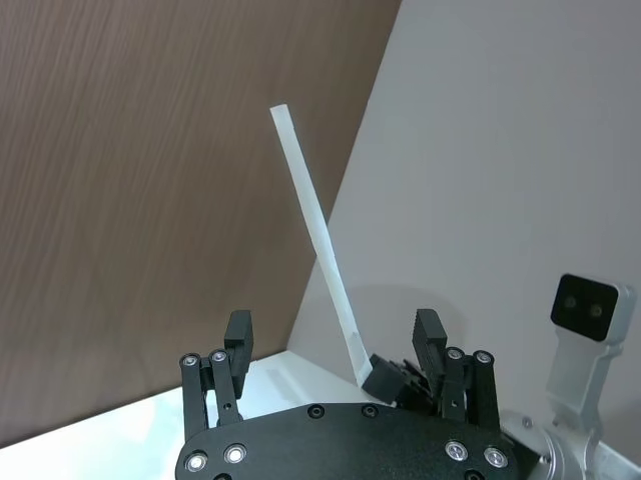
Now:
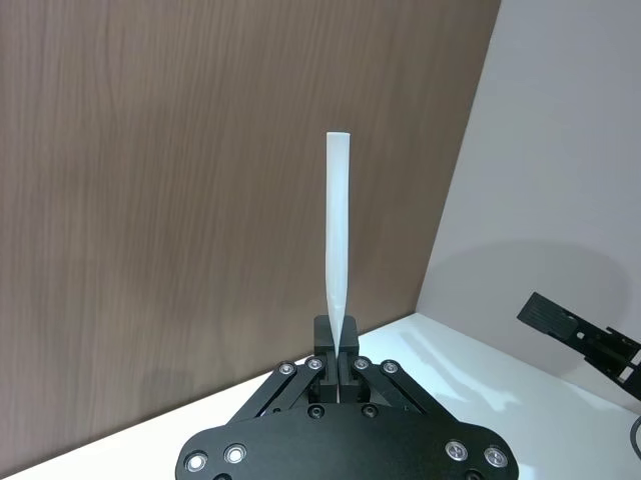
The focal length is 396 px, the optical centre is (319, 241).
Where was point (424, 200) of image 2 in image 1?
[299, 241]
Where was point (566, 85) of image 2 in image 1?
[423, 154]
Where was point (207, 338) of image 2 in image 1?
[37, 371]
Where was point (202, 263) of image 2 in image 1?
[39, 287]
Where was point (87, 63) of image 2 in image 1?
out of view
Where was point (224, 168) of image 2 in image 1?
[76, 189]
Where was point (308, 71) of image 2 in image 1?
[182, 106]
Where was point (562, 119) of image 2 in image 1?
[419, 182]
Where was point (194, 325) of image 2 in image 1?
[21, 356]
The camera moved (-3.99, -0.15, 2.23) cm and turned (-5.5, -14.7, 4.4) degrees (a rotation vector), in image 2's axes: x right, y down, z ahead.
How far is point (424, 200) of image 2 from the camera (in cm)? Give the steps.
Match in image 1: (299, 241)
Lens distortion: small
With the camera's turn undone = (299, 241) rotated by (5.5, 14.7, -4.4) degrees = (400, 200)
Disparity in x = 400 - 424 = -24 px
Pixels from centre = 400 - 319 = 81 px
Depth = (focal length * move right - pixels from centre * move ahead) / disparity = (396 * (-3.99) - 81 * 2.23) / (-24) = (-1580.04 - 180.63) / (-24) = -1760.67 / (-24) = 73.4 cm
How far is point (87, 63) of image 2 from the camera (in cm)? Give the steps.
Match in image 1: out of view, so can't triangulate
Depth ≈ 26.8 cm
